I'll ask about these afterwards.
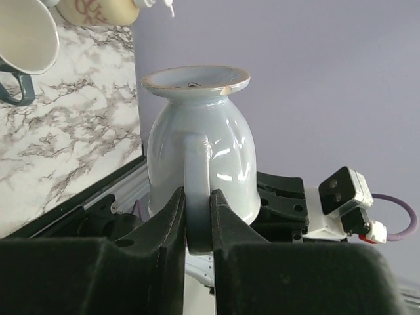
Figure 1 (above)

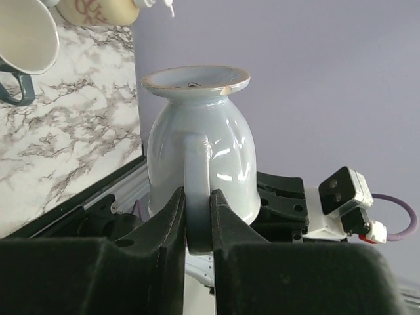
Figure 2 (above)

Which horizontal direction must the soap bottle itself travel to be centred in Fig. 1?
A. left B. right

B

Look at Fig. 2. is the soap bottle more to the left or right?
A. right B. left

B

